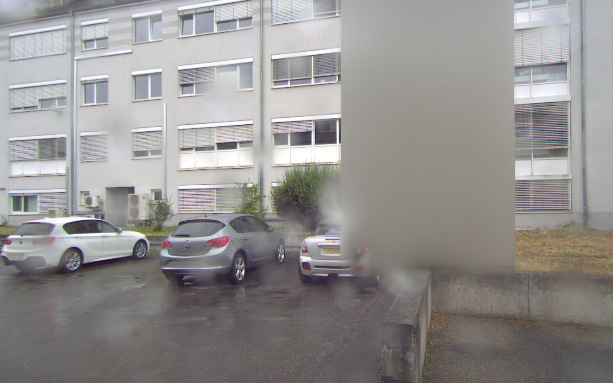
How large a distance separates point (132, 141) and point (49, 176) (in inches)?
229

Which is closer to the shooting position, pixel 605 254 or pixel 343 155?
pixel 605 254

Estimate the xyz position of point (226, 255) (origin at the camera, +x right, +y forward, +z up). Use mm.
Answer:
(-1686, 8036, -1297)

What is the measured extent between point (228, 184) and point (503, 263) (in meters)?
15.2

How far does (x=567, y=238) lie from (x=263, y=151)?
13064 millimetres

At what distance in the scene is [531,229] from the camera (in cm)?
1302

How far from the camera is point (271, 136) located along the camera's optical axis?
63.0 feet

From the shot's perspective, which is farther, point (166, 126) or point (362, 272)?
point (166, 126)

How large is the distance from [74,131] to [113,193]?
396 cm

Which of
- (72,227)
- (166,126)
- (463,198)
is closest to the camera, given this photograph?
(72,227)

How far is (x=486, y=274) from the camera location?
5.38m

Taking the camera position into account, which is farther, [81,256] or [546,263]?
[81,256]

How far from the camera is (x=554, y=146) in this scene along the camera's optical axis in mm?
16099

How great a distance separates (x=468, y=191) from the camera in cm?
1698

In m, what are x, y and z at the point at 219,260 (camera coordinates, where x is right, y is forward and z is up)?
(-1.82, 7.87, -1.39)

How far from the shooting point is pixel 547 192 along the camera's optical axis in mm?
16078

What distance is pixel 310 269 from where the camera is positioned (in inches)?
310

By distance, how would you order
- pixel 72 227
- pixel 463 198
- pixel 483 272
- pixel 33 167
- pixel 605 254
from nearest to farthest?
pixel 483 272, pixel 605 254, pixel 72 227, pixel 463 198, pixel 33 167

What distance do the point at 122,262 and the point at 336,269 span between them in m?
7.58

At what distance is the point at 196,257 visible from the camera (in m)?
7.92

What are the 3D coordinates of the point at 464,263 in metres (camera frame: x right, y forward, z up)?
(2.51, 6.08, -1.09)

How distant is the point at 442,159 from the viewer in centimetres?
1715

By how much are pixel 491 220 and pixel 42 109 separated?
2493 centimetres
